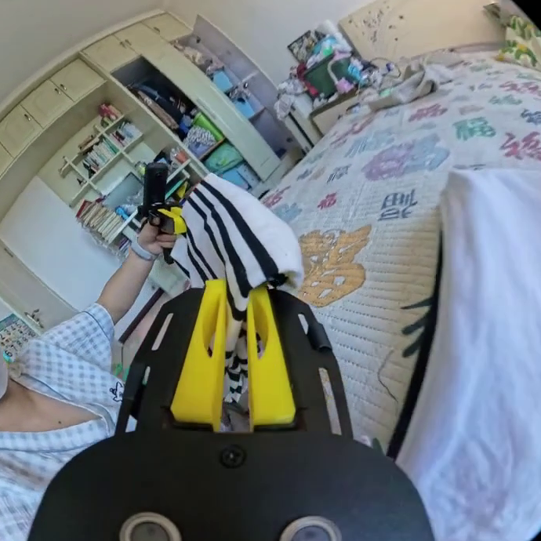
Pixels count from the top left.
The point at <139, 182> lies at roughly 2.06 meters from the camera.
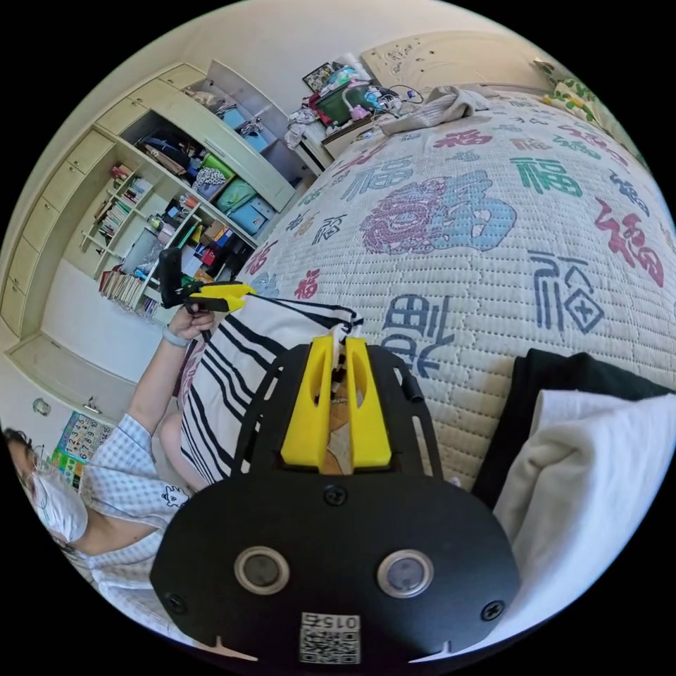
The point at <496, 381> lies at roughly 0.11 meters from the camera.
